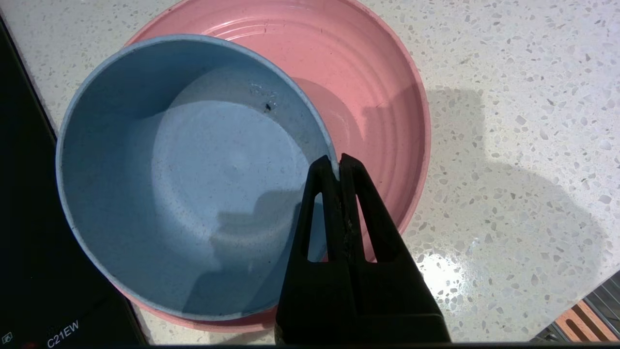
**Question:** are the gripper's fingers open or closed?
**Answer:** closed, or very nearly

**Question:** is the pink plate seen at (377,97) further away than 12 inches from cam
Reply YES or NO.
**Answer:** NO

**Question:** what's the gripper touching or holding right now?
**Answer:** looks like the rim of the blue bowl

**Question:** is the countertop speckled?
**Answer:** yes, it's a pale surface covered in little specks.

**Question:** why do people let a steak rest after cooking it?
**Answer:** resting helps the meat hold on to its juices when you cut it.

